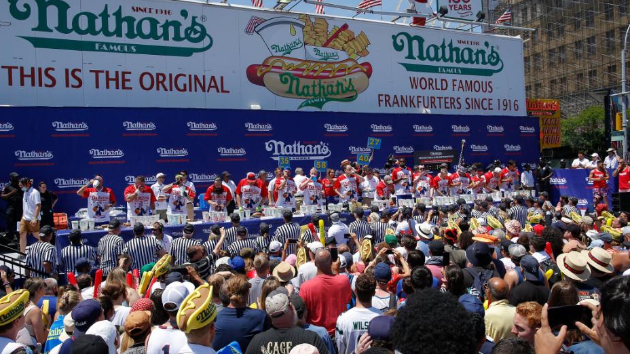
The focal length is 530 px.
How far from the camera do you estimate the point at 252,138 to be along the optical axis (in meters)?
17.9

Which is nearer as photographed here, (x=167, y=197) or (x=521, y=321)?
(x=521, y=321)

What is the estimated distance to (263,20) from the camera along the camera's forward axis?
19483 millimetres

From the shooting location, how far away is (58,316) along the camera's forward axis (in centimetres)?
468

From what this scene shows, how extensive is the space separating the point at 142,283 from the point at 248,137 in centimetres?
1223

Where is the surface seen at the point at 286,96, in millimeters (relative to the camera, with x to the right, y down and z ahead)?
(-1065, -3047, 20125)

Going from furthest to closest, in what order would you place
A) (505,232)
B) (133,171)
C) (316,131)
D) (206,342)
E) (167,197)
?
(316,131)
(133,171)
(167,197)
(505,232)
(206,342)

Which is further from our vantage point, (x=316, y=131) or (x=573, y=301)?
(x=316, y=131)

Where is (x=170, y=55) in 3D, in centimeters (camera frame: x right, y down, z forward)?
(-481, -407, 1778)

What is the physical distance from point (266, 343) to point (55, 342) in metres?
1.91

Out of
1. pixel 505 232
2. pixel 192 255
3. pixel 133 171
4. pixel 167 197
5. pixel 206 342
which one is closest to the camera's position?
pixel 206 342

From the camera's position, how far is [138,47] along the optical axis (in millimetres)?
17273

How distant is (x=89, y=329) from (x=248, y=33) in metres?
16.9

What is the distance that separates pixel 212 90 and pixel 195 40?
1.77m

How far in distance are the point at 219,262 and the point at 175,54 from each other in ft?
42.1

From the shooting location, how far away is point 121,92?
17.0m

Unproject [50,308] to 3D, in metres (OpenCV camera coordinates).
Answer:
(-2.76, 1.37, 5.58)

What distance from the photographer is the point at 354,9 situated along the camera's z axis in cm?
2087

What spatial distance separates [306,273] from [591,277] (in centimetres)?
300

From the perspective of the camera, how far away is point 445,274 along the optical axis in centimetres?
481

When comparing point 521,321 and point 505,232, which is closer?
point 521,321

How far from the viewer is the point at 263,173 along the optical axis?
48.5 feet

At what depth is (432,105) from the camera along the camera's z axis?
23.4 metres
